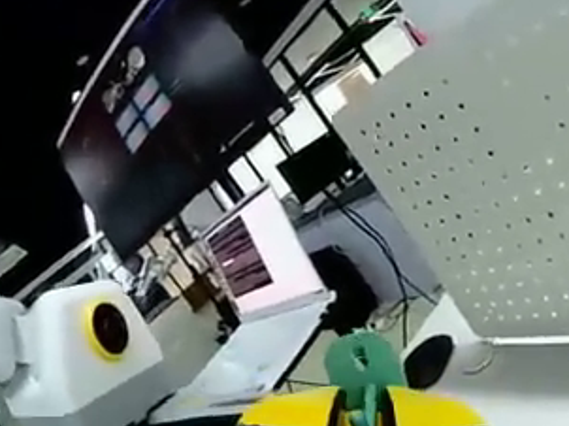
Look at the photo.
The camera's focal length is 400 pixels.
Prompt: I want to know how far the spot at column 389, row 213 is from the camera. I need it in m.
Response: About 2.335 m from the camera.

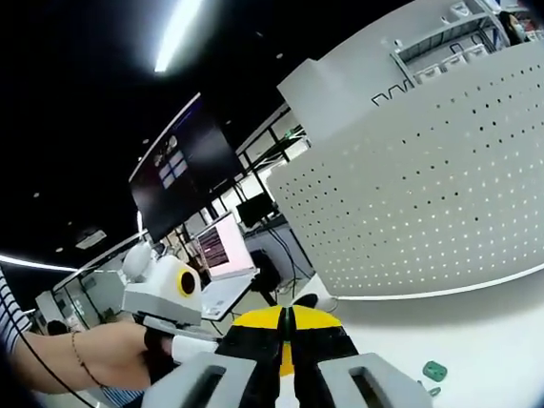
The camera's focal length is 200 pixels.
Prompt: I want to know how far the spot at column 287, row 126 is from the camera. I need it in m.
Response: About 3.905 m from the camera.

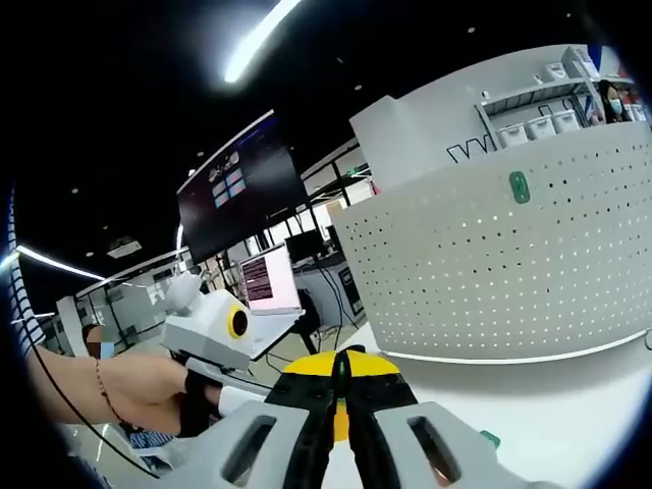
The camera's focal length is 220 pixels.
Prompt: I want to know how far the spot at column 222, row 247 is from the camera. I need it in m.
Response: About 0.710 m from the camera.

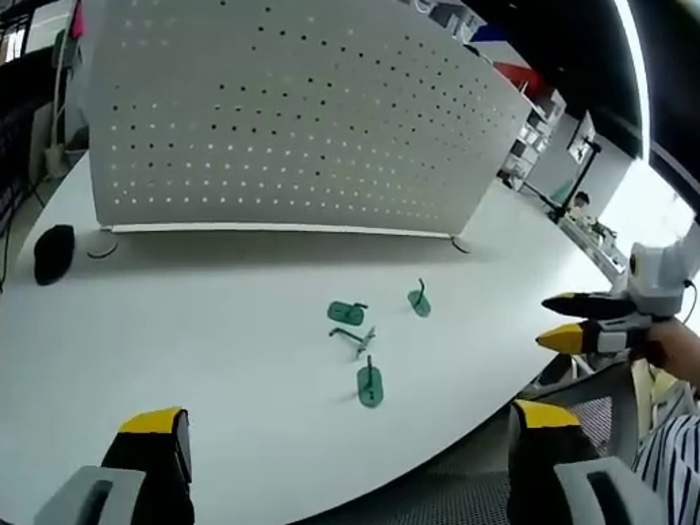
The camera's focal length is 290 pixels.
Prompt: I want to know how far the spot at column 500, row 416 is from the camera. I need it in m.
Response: About 0.315 m from the camera.

